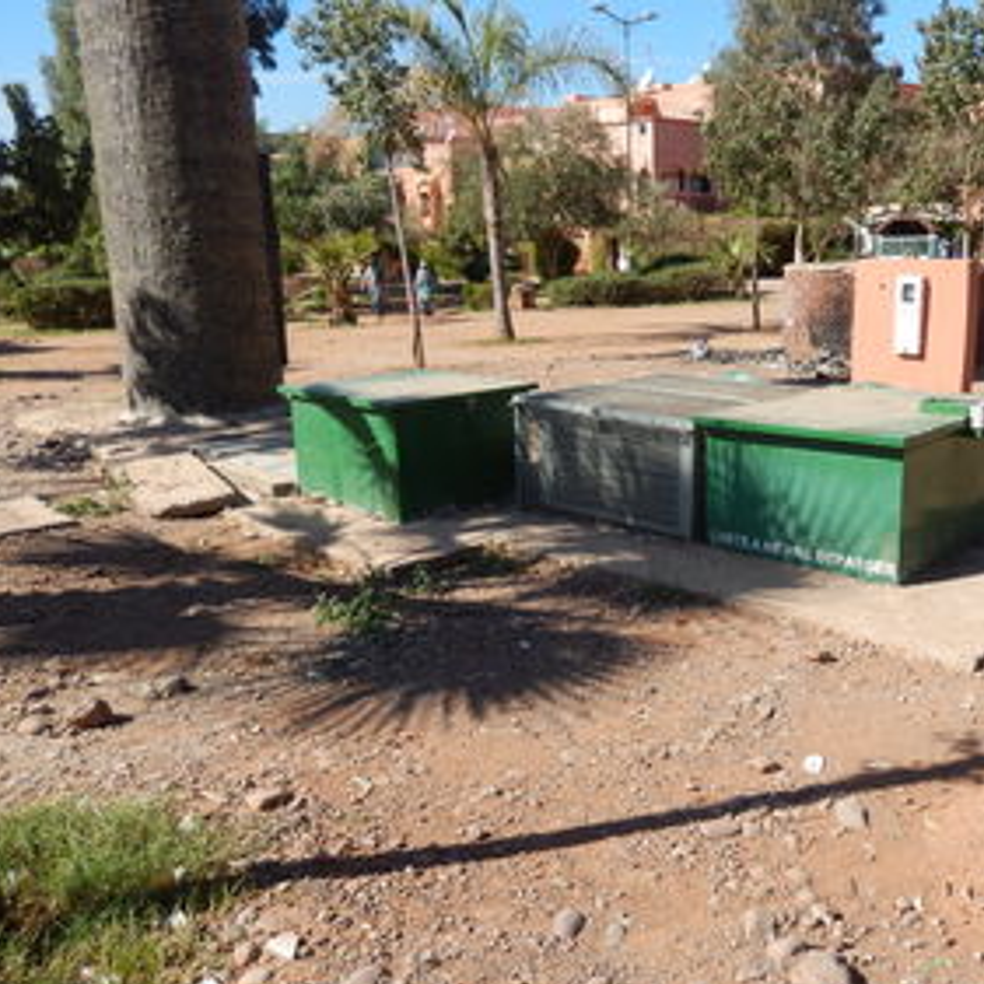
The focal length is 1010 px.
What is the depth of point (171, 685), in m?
3.65
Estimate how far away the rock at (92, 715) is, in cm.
353.2
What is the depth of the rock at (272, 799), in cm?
295.3
